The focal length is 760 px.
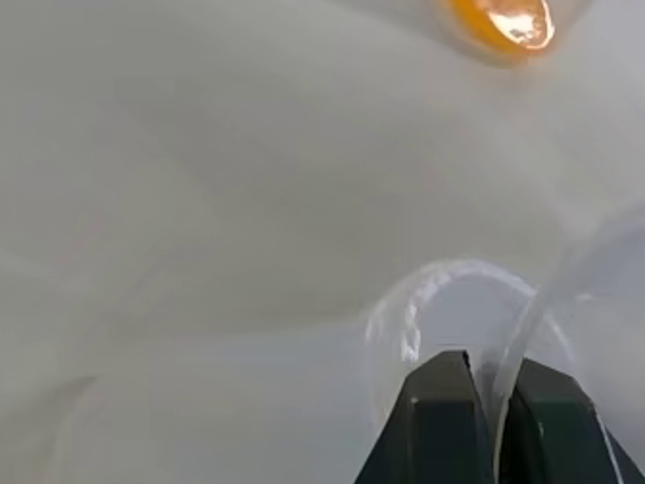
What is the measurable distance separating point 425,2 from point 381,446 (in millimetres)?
344

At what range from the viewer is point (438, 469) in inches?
2.54

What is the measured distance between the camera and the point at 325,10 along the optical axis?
34.0cm

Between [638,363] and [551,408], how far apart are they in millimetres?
57

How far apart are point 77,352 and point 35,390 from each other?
0.015 metres

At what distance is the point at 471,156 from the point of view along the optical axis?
1.151 ft

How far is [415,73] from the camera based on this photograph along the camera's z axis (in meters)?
0.355

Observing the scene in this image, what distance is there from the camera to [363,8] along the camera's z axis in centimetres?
35.4

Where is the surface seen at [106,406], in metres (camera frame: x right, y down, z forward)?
(-0.057, 0.044, 0.205)

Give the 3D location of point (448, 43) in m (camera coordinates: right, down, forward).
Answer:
(0.063, -0.098, 0.379)

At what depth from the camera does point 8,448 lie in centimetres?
19.0

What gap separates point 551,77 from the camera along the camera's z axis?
1.362 feet

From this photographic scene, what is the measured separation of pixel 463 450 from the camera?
66mm

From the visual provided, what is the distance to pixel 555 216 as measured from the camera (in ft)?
1.205

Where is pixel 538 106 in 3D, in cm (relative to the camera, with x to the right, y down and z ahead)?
(11.5, -7.2, 39.9)

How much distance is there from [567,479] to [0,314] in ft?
0.569
